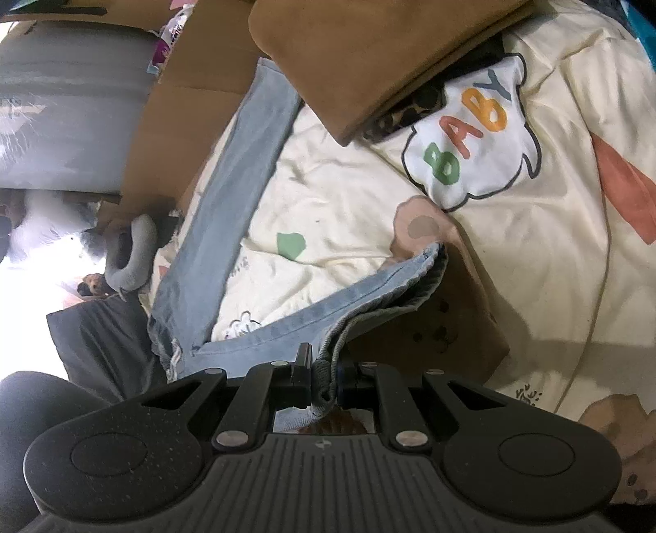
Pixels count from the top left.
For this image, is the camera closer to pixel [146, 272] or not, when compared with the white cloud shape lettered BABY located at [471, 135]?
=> no
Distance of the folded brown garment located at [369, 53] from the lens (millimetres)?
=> Approximately 236 millimetres.
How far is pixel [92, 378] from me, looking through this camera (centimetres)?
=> Estimated at 74.3 centimetres.
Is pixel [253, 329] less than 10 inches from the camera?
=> no
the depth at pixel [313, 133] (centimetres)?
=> Somewhere near 39.1 centimetres.
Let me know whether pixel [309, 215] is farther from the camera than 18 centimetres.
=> yes
